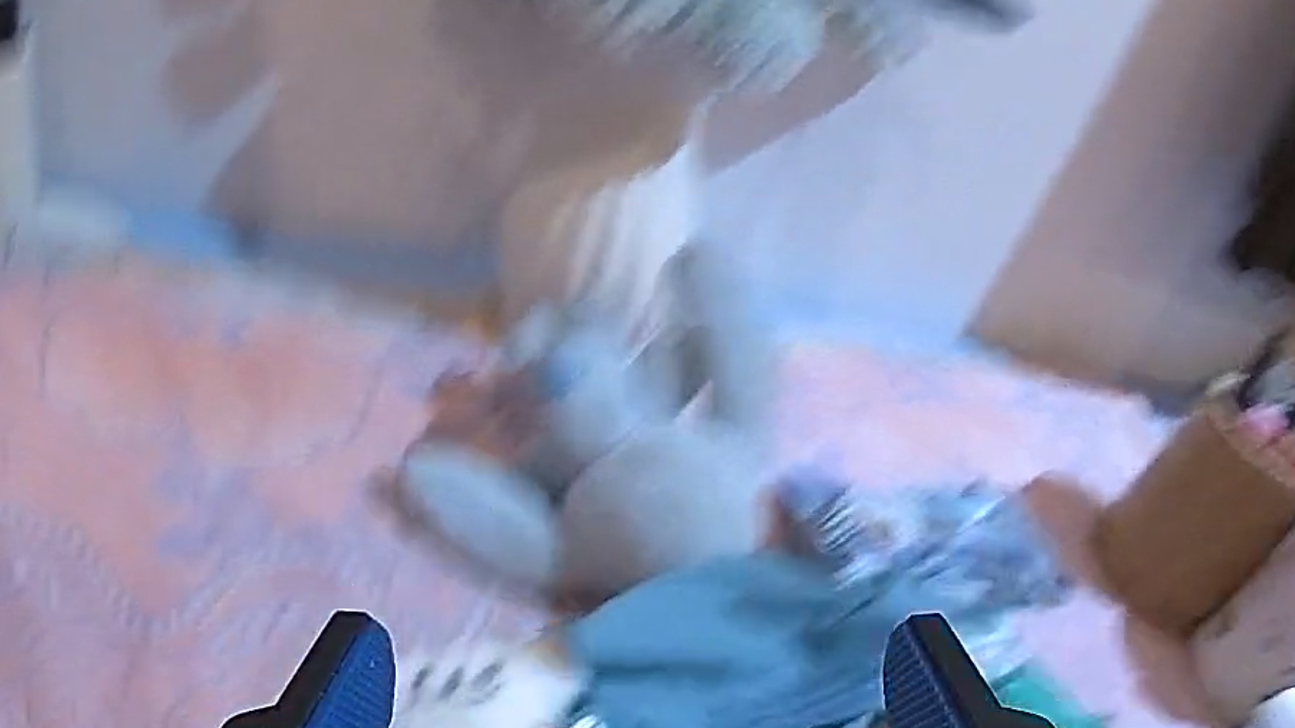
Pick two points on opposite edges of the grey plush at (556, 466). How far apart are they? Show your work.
Actual size: about 13.2 cm
Endpoints: (424, 523), (773, 376)
Apparent size = sqrt((773 - 424)^2 + (523 - 376)^2) = 379 px
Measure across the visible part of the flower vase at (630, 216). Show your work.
Actual size: about 8.4 cm
Endpoints: (507, 202), (700, 225)
Apparent size = sqrt((700 - 507)^2 + (225 - 202)^2) = 194 px
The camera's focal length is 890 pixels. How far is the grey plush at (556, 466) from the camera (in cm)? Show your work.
Depth = focal length * actual size / apparent size = 890 * 13.2 / 379 = 31.0 cm
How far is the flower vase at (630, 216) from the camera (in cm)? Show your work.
Depth = focal length * actual size / apparent size = 890 * 8.4 / 194 = 38.5 cm
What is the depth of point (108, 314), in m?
0.317
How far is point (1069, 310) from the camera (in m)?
0.603
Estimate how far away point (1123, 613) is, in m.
0.401
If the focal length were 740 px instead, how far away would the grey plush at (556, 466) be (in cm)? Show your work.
Depth = focal length * actual size / apparent size = 740 * 13.2 / 379 = 25.8 cm
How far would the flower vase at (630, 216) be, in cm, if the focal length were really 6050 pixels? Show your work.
Depth = focal length * actual size / apparent size = 6050 * 8.4 / 194 = 262.0 cm
